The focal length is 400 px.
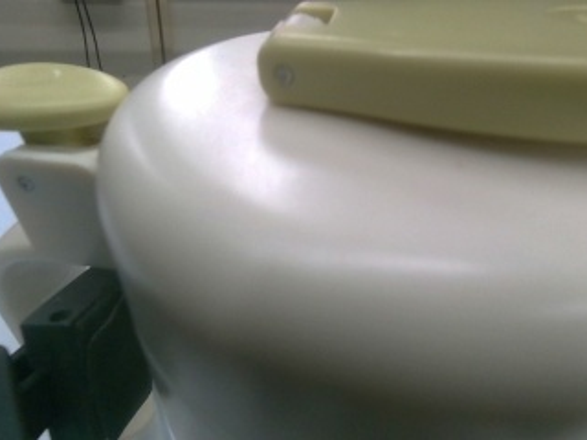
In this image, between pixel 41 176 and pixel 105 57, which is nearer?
pixel 41 176

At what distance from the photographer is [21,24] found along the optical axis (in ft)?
3.65

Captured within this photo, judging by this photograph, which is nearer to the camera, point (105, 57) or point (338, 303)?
point (338, 303)

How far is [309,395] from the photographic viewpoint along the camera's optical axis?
5.0 cm

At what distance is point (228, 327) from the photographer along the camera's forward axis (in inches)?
2.01

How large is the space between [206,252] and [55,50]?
1400 millimetres

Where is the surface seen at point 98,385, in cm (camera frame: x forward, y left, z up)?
(6.7, 3.2, -2.7)

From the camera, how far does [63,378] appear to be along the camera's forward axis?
0.07 metres

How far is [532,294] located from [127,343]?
6.7 cm

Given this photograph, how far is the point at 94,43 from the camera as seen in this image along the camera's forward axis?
1.22m

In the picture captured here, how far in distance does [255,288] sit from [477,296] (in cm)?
2.6

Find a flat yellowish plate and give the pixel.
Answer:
(490,68)

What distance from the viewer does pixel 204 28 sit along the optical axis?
1345 mm

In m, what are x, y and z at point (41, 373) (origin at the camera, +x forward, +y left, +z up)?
(0.065, 0.040, -0.024)

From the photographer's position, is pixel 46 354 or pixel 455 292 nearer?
pixel 455 292

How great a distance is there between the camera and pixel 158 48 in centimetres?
131.4

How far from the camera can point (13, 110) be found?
3.03 inches

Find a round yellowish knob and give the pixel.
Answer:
(44, 96)

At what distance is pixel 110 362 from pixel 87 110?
0.153ft
